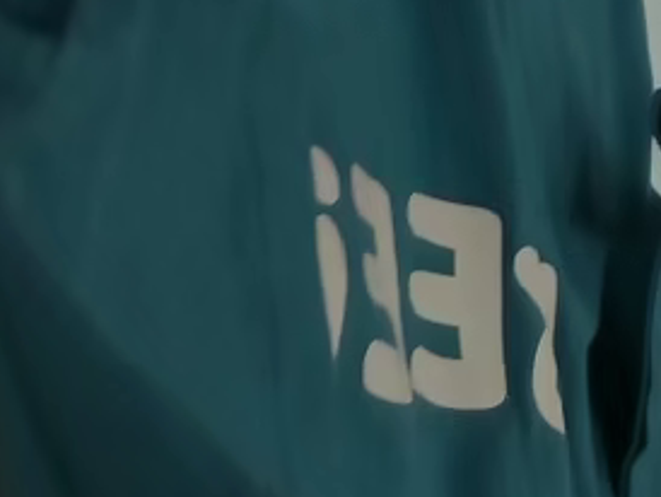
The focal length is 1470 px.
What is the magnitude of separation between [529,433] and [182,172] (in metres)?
0.157

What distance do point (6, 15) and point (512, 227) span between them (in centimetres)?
20.0

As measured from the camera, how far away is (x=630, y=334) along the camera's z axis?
0.477 m

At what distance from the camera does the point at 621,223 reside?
516 millimetres

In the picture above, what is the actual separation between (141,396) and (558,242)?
253 millimetres

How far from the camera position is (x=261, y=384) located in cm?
27.7

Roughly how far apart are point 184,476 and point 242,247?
66 millimetres

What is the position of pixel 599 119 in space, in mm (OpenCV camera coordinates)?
(98, -47, 535)

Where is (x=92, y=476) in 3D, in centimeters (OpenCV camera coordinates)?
(-3.5, 3.4, 21.7)

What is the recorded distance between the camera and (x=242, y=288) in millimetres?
275

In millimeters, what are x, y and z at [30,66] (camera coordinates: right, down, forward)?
(-41, -25, 209)

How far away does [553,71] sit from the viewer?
503 millimetres

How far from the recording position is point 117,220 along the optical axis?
0.763ft

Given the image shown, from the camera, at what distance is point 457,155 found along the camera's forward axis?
15.19 inches

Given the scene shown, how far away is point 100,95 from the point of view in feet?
0.720

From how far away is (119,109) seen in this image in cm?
22.5

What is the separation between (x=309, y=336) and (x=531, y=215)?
125mm
